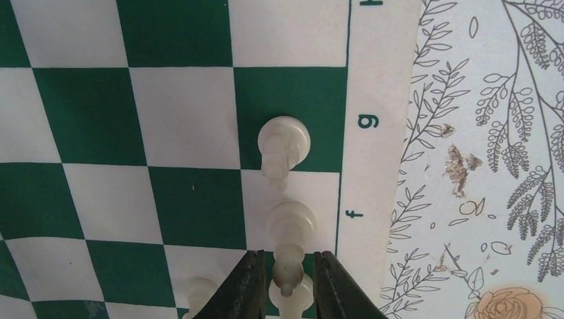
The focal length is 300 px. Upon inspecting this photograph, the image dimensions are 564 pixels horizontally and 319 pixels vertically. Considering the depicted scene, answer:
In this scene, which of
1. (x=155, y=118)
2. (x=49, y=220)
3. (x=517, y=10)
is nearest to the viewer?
(x=517, y=10)

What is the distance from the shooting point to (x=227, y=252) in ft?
0.42

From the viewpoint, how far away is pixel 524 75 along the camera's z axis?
0.09 meters

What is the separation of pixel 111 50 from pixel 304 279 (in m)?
0.11

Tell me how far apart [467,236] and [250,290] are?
9.1 cm

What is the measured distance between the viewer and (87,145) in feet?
0.38

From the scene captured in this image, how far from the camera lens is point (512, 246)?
11.5cm

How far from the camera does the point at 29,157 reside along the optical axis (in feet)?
0.40

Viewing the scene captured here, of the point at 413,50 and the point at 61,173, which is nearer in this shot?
the point at 413,50

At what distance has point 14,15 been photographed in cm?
10.1

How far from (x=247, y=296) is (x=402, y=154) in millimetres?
71

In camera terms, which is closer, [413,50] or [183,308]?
[413,50]

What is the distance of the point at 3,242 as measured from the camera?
139mm

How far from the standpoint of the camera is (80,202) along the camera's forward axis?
127mm

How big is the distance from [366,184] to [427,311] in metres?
0.07

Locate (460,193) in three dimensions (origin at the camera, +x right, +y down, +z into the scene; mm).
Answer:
(66, 13, 109)

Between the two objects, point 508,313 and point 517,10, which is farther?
point 508,313

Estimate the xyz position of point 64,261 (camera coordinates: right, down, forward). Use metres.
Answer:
(-0.103, 0.048, 0.140)

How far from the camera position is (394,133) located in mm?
102

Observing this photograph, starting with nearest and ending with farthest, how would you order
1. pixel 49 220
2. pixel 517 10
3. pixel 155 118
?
pixel 517 10, pixel 155 118, pixel 49 220

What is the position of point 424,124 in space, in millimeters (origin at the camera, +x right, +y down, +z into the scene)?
(49, -12, 101)

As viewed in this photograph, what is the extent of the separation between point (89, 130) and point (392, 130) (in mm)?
112

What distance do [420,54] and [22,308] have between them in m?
0.22
